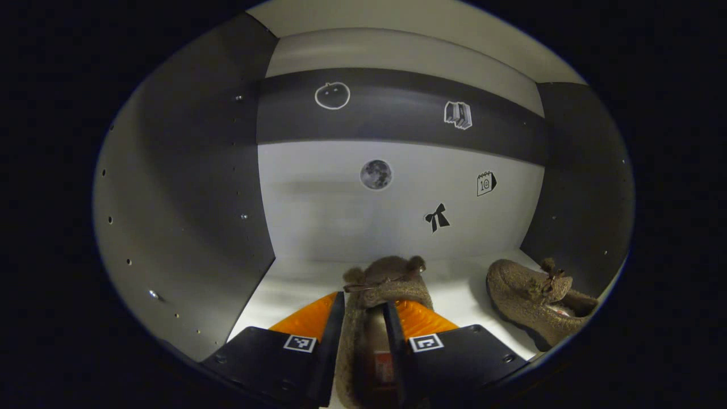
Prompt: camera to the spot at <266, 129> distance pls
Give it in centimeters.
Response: 19.7 cm from the camera.

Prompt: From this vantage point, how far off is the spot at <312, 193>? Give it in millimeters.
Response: About 235 mm.

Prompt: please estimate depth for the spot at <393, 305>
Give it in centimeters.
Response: Roughly 11.4 cm from the viewpoint.

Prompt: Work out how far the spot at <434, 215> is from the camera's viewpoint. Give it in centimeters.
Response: Approximately 24.8 cm.

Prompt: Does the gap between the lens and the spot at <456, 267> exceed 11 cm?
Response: Yes

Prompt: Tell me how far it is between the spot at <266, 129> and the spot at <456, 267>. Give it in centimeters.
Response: Roughly 37.7 cm in a straight line.

